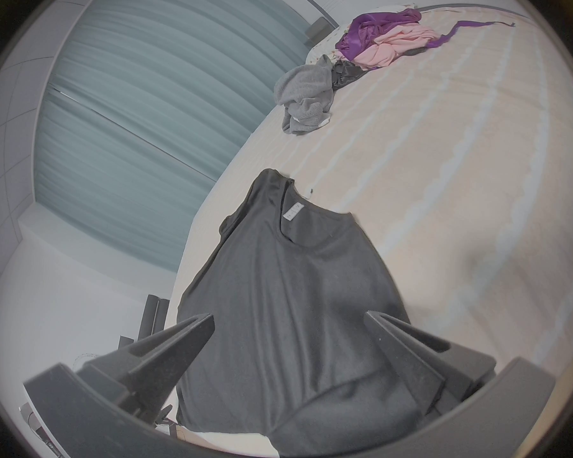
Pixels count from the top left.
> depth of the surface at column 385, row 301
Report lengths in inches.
4.4
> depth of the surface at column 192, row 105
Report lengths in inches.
42.0
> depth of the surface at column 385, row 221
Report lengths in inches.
5.7
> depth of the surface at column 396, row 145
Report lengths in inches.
6.5
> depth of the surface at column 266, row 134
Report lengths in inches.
27.8
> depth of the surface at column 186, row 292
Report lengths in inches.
19.0
